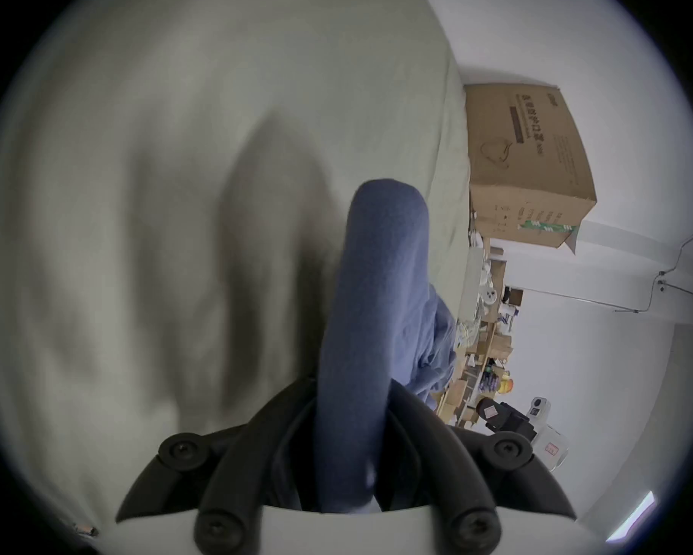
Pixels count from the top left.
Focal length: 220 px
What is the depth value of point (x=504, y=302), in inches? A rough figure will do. 88 in
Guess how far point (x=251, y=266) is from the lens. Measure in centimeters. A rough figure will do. 8 cm
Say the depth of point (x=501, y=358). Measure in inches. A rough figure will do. 80 in
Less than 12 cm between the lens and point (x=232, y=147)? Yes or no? Yes
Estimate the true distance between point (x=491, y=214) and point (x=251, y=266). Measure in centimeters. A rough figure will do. 97 cm
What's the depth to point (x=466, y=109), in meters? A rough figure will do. 0.61 m
